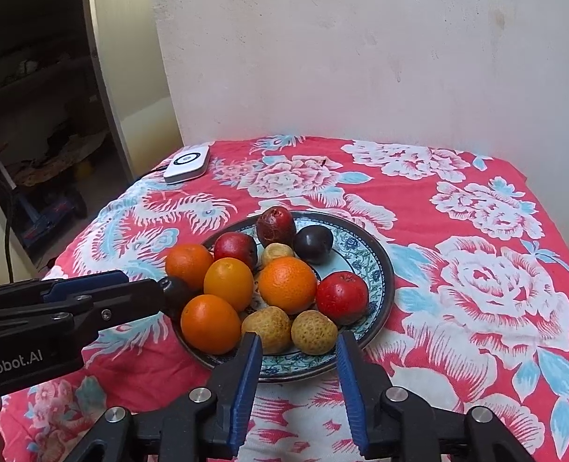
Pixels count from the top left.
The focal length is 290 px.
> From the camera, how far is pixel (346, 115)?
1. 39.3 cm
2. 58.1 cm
1. 39.3 cm
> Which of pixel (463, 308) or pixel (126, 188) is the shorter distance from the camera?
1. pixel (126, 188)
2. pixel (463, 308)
2. pixel (463, 308)
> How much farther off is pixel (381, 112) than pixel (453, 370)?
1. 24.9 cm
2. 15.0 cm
1. 24.9 cm
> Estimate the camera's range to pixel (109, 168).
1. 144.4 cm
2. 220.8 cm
2. 220.8 cm
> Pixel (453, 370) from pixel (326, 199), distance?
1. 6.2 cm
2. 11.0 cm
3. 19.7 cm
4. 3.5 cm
3. 19.7 cm
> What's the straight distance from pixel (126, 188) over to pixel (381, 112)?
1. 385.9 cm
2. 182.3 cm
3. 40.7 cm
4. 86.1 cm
2. 182.3 cm
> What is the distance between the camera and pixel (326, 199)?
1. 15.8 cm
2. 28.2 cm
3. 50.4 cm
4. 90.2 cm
2. 28.2 cm
